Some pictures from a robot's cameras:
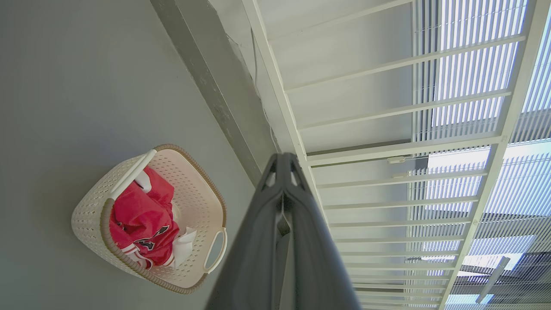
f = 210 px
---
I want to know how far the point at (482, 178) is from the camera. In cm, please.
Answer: 97.5 cm.
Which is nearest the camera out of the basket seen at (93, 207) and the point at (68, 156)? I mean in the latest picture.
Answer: The basket seen at (93, 207).
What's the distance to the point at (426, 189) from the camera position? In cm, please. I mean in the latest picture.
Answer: 111.9 cm.
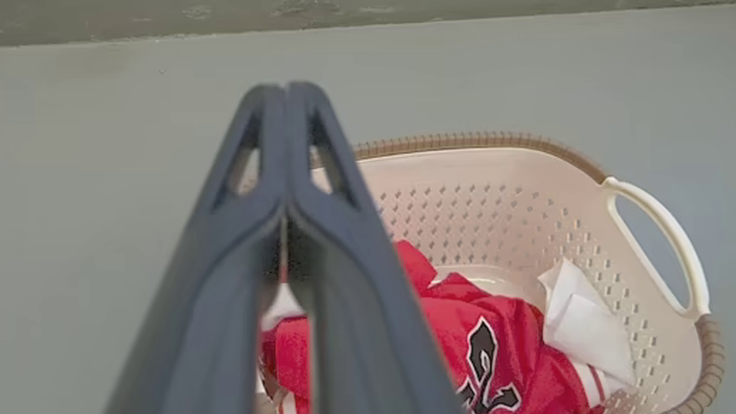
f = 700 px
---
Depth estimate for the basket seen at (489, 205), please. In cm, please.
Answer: 59.3 cm.
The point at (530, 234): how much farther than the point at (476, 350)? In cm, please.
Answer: 8.7 cm.
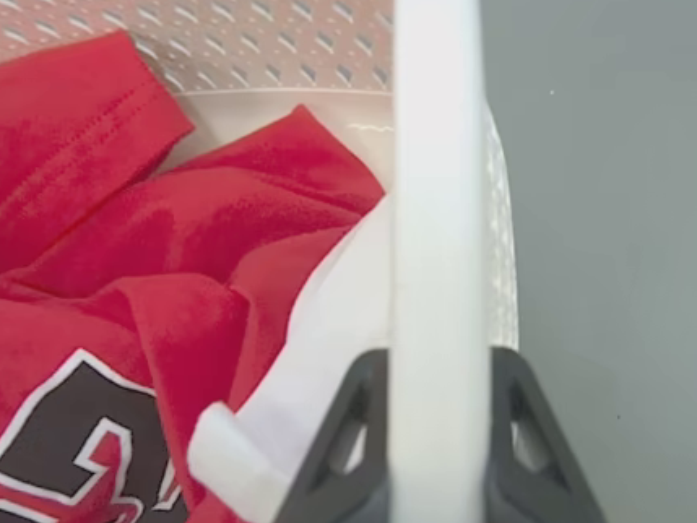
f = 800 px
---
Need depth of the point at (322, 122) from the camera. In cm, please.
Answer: 24.5 cm.
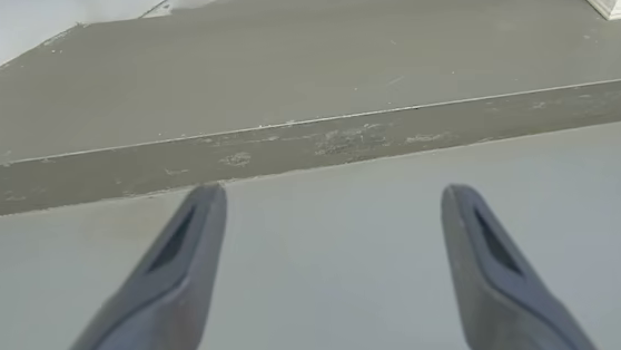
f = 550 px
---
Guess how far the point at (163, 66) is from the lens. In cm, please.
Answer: 67.0 cm.
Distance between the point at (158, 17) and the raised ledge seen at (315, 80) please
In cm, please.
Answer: 25.8 cm.
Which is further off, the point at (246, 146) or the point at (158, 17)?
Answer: The point at (158, 17).
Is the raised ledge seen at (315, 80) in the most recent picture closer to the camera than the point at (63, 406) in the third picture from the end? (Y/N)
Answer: N.
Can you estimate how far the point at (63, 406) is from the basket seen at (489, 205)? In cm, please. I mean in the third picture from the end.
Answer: 36.1 cm.
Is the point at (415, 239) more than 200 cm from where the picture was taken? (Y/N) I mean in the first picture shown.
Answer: N.
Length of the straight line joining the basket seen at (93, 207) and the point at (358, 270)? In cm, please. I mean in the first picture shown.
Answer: 175.6 cm.
